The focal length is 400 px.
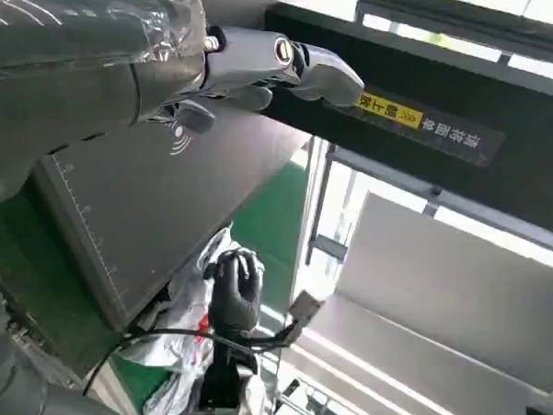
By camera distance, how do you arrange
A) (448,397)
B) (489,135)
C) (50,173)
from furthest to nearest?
(448,397) → (489,135) → (50,173)

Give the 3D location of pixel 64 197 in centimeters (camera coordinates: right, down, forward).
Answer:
(-16.7, -0.8, 30.5)

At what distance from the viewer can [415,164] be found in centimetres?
45.8

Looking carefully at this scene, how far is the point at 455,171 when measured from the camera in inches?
17.19

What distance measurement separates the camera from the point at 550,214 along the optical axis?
0.405 meters

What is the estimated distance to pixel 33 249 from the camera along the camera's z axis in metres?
0.342

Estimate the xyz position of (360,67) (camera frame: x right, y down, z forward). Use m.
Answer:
(0.090, -0.151, 0.425)

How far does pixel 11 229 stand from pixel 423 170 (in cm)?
41.8

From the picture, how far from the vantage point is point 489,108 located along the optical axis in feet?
1.244

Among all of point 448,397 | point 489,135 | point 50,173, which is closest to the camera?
point 50,173

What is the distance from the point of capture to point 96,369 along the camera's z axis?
51.7cm

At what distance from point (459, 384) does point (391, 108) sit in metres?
3.486

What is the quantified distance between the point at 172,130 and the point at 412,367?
11.589 ft

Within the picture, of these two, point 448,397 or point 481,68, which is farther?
point 448,397

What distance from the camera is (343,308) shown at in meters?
3.724

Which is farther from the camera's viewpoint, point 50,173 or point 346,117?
point 346,117

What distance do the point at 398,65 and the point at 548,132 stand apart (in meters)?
0.150

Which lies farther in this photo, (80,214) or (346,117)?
(346,117)

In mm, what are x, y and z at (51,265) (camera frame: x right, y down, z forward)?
(-215, 55, 368)

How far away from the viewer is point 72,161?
299 millimetres

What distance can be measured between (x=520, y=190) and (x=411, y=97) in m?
0.147

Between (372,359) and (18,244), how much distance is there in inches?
139.23

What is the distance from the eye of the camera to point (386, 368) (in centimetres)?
338.6
